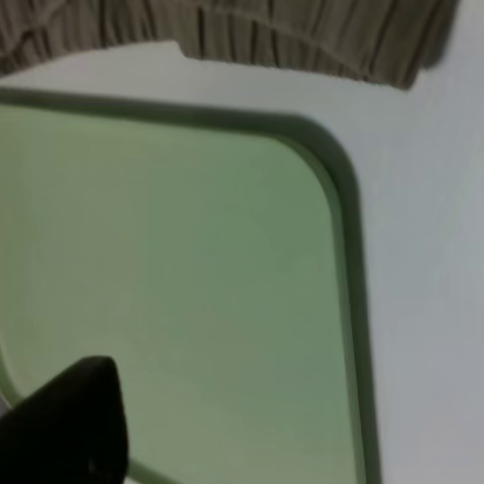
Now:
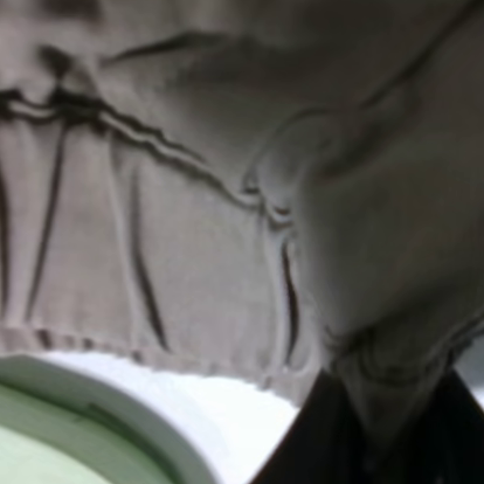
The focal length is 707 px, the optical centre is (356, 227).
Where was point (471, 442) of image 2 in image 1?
on the gripper
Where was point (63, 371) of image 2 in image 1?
[284, 110]
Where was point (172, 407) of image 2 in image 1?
[337, 114]
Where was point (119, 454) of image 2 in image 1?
[308, 150]
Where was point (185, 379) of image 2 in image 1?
[343, 84]
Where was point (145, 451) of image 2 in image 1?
[321, 156]
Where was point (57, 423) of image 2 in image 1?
[278, 138]
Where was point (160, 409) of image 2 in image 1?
[331, 118]
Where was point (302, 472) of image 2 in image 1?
on the gripper
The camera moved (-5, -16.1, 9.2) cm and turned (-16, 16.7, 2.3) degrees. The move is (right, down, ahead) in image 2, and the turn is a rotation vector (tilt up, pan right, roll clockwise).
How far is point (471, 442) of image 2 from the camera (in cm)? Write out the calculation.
Same point in image 1: it moves with the camera, so can't triangulate
Estimated depth ~ 9.0 cm
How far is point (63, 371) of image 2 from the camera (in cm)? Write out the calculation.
Same point in image 1: (284, 110)
Lens distortion: small
With the camera's turn undone = (284, 110) rotated by (16, -16.7, -2.3) degrees = (33, -122)
Shift in y = -122 - 371 = -493 px
Pixels from centre = -122 - 227 = -349 px
Depth = (focal length * move down - pixels from centre * move ahead) / shift = (707 * (-16.1) - (-349) * 9.2) / (-493) = (-11382.7 - (-3210.8)) / (-493) = -8171.9 / (-493) = 16.6 cm
